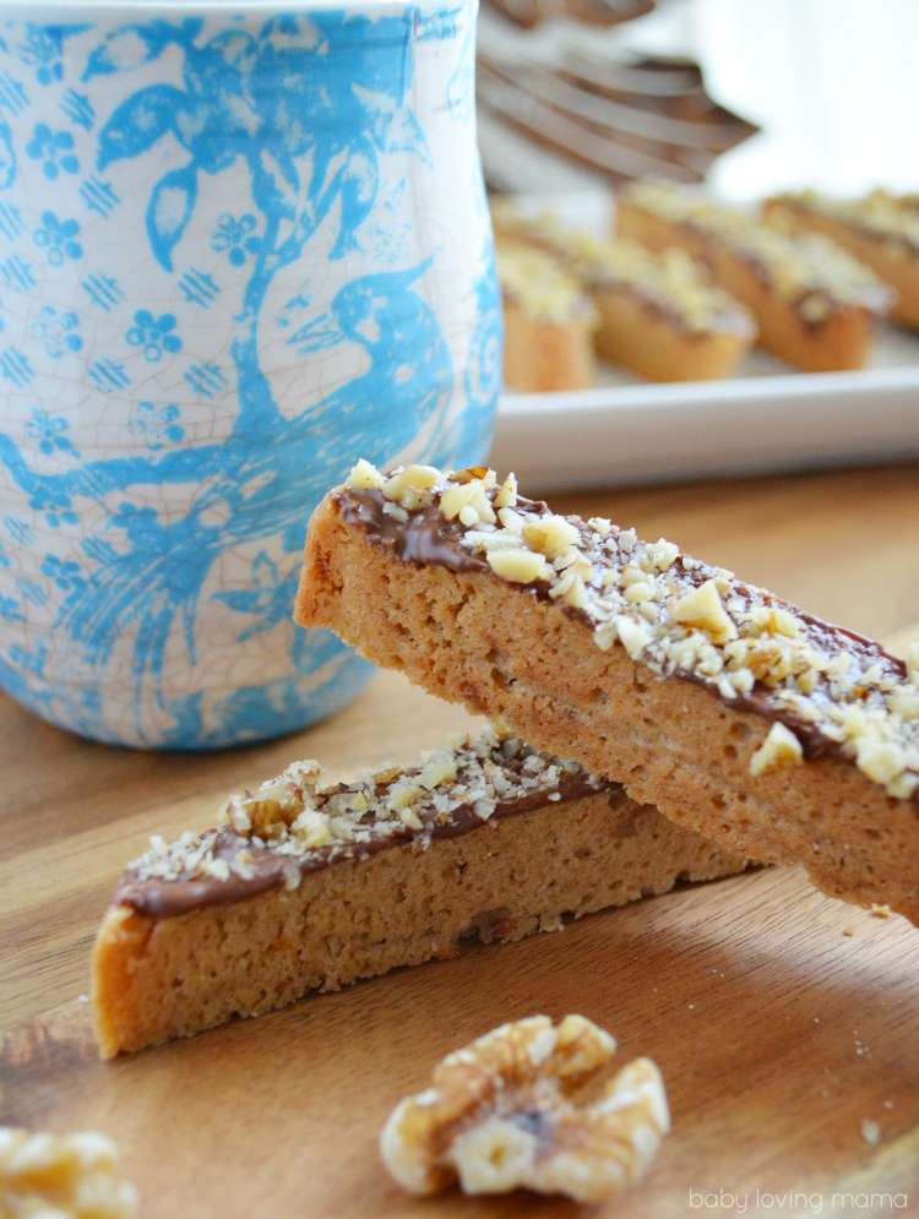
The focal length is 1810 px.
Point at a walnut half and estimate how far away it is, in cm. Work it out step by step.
Position in the image: (529, 1116)
Edges: (380, 1136), (664, 1099)
Size in the image = √((664 - 380)² + (1136 - 1099)²) = 286 px
Real size ≈ 3.1 cm
Depth = focal length · real size / size in the image = 1810 · 3.1 / 286 = 19.6 cm
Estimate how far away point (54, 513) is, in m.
0.234
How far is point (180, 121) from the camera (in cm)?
21.7
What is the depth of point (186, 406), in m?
0.229
